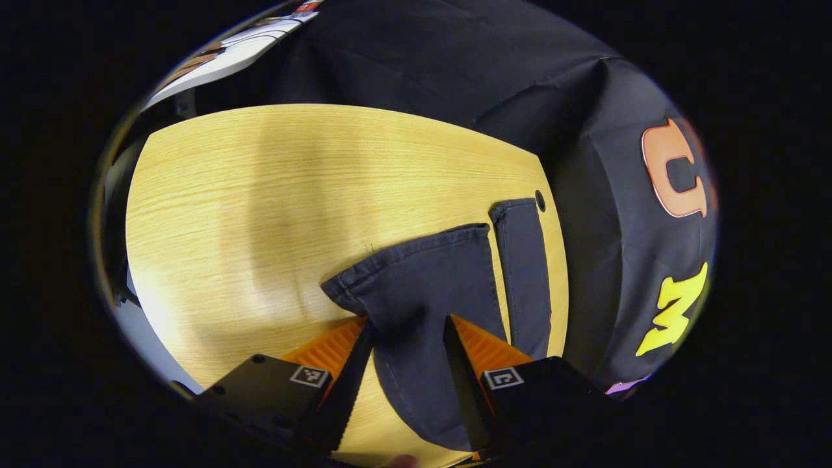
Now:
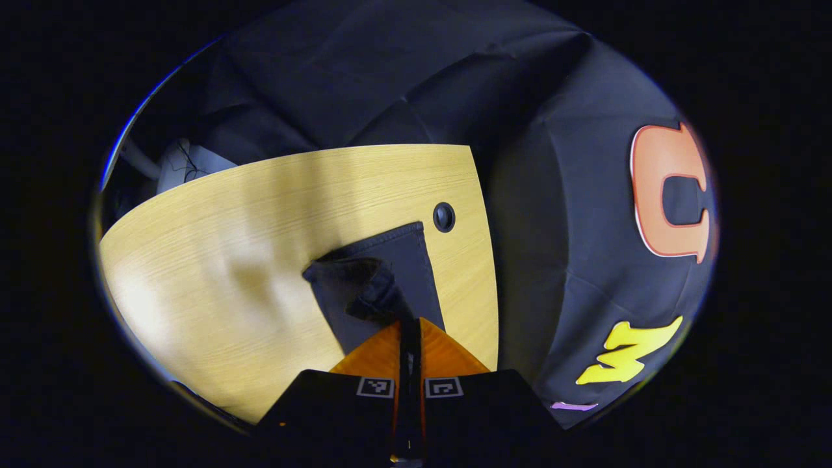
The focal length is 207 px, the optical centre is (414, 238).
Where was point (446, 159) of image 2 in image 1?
[529, 161]
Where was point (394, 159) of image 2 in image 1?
[509, 152]
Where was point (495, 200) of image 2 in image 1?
[561, 195]
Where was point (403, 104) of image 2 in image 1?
[478, 122]
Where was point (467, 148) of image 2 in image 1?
[537, 158]
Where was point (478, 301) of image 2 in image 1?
[561, 280]
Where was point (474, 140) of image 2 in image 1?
[538, 151]
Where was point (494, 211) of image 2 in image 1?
[561, 204]
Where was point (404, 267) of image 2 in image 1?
[534, 229]
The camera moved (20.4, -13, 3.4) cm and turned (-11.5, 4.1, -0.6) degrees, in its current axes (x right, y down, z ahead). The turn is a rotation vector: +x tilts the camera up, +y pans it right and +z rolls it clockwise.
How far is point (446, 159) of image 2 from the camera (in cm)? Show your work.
Same point in image 1: (529, 161)
Lens distortion: too large to triangulate
Depth by eye ≈ 37.0 cm
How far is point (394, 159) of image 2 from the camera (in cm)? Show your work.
Same point in image 1: (509, 152)
Lens distortion: too large to triangulate
Depth by eye ≈ 29.5 cm
